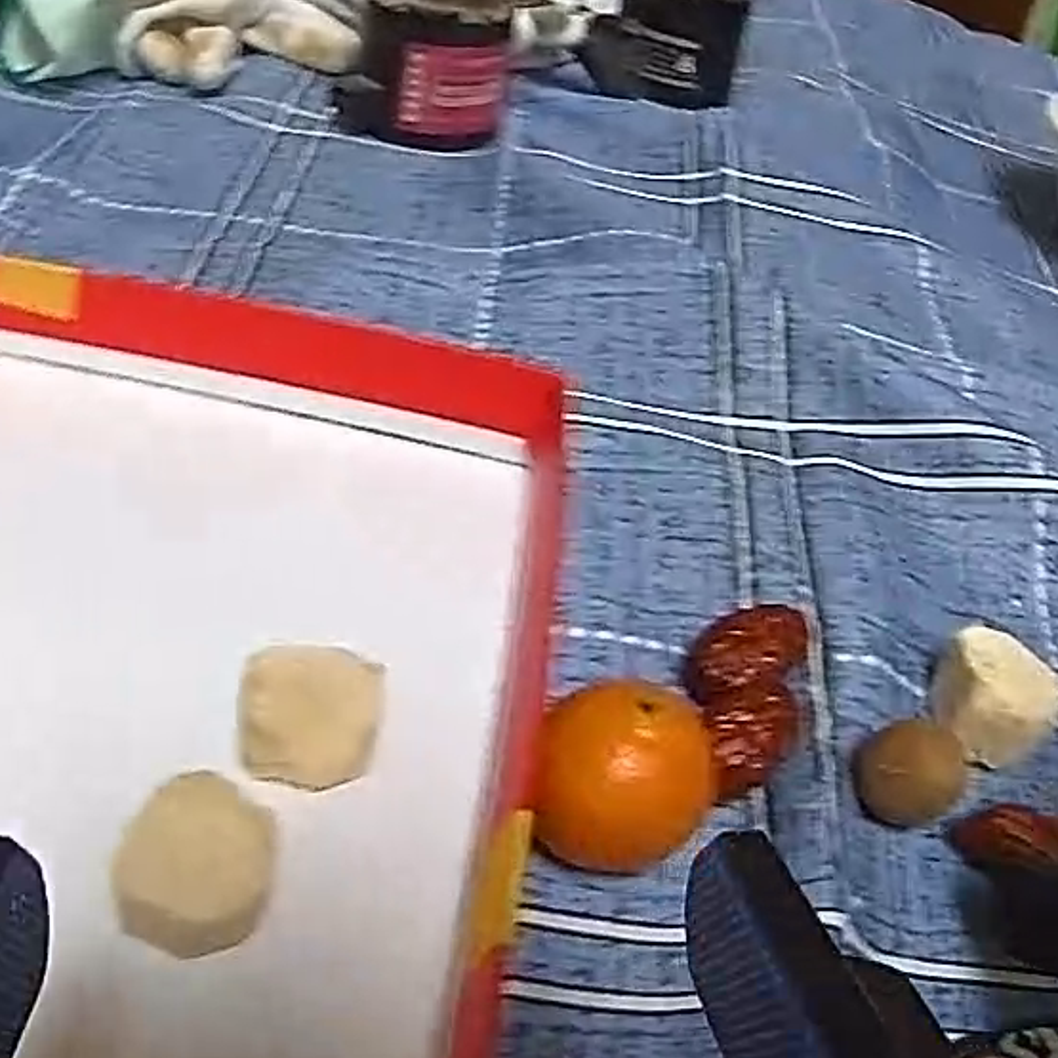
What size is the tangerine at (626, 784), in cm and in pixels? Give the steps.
True span: about 3.3 cm
Edges: (626, 681), (626, 872)
Apparent span = 872 - 681 = 191 px
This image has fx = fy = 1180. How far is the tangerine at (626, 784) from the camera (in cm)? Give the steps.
Distance = focal length * true span / apparent span = 1180 * 3.3 / 191 = 20.4 cm
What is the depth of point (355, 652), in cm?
23.4
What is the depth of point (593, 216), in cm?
37.1
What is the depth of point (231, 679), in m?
0.23
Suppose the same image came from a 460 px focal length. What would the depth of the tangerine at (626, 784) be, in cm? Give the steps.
Distance = focal length * true span / apparent span = 460 * 3.3 / 191 = 7.9 cm
